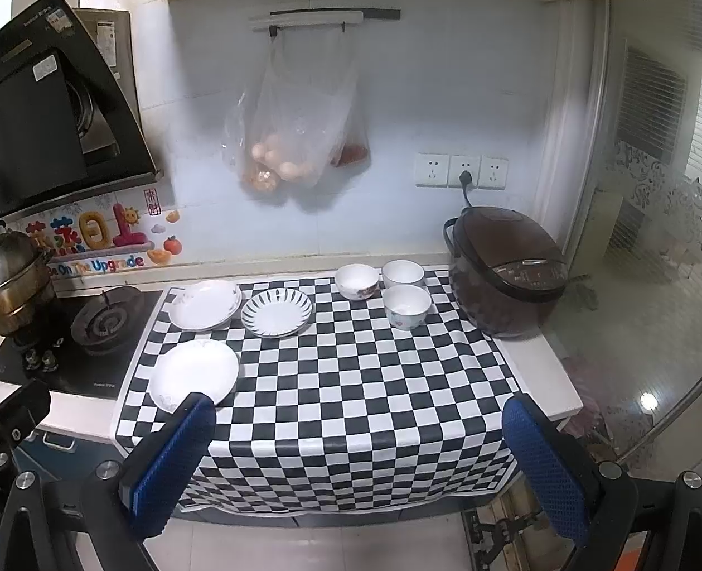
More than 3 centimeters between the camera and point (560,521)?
yes

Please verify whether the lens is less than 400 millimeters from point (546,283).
no

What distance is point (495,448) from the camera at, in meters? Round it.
0.61

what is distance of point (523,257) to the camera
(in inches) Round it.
27

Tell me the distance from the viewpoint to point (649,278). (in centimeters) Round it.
54

